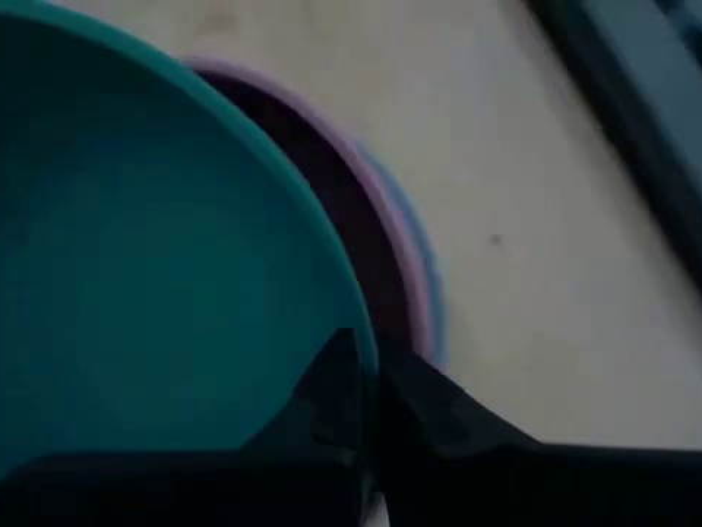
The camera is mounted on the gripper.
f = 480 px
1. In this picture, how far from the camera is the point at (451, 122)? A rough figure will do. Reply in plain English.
The picture puts the point at (451, 122) at a depth of 29 cm.
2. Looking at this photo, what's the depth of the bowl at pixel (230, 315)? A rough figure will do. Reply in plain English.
From where the picture was taken, the bowl at pixel (230, 315) is about 12 cm away.
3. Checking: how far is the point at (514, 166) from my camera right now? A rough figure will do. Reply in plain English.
Looking through the camera, the point at (514, 166) is about 29 cm away.
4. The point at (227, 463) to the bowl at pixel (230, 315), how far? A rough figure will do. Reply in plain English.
The distance from the point at (227, 463) to the bowl at pixel (230, 315) is 9 cm.
